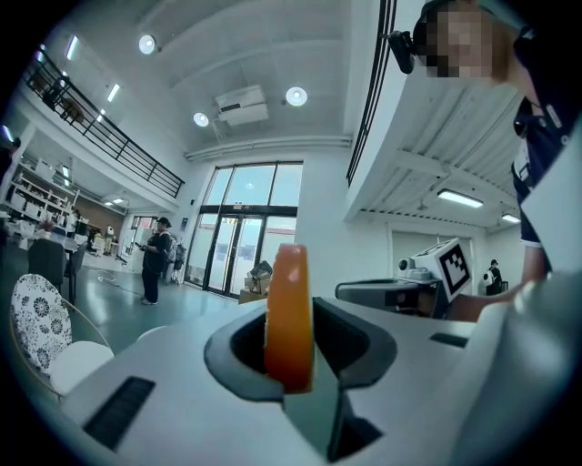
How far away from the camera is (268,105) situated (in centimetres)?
345.2

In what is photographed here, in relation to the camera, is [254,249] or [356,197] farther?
[254,249]

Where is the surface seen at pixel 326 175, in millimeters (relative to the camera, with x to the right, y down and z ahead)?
(948, -1637, 3707)

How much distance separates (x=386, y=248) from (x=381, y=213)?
889mm

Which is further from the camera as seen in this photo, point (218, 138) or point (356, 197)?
point (218, 138)

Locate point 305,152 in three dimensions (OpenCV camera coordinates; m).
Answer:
(0.393, -2.568, 4.041)

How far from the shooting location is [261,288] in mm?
2634

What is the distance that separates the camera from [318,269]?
3064 mm

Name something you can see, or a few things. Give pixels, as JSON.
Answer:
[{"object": "bread", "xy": [288, 292]}]

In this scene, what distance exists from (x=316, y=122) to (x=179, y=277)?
22.149ft

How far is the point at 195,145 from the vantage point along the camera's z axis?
454.5 centimetres

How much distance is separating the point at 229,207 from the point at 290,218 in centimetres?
202.4

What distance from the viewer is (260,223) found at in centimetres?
390.0

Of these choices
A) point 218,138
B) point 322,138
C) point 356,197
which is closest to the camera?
point 356,197

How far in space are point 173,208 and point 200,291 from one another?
10.453ft

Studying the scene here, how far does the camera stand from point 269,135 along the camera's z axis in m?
4.239

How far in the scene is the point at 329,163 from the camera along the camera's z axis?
149.81 inches

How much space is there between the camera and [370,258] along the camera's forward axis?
2.937 metres
